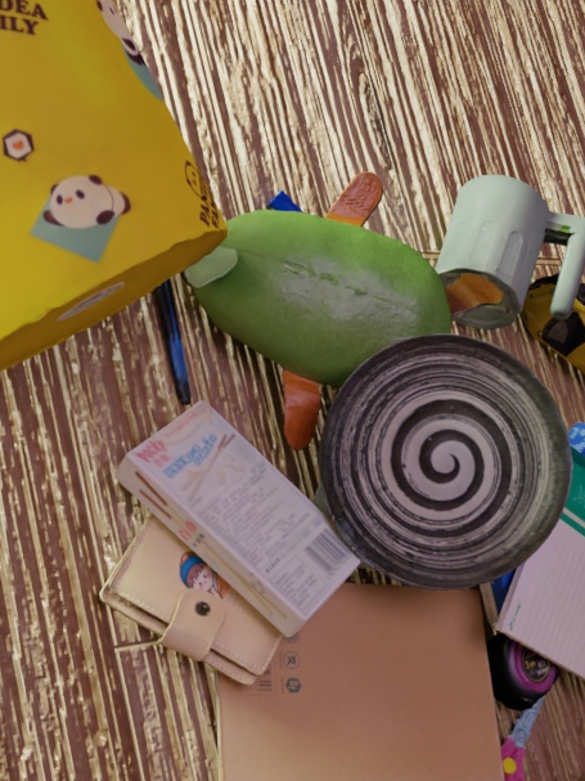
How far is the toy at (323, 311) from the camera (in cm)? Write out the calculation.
Edges: (283, 435), (485, 276)
Actual span ≈ 18.9 cm
Apparent span = √((485 - 283)² + (435 - 276)²) = 257 px
Focal length ≈ 1180 px
Distance from the camera = focal length · actual span / apparent span = 1180 · 18.9 / 257 = 86.8 cm
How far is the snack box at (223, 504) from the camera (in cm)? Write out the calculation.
Edges: (153, 434), (326, 601)
Actual span ≈ 15.9 cm
Apparent span = √((326 - 153)² + (601 - 434)²) = 240 px
Distance from the camera = focal length · actual span / apparent span = 1180 · 15.9 / 240 = 78.2 cm
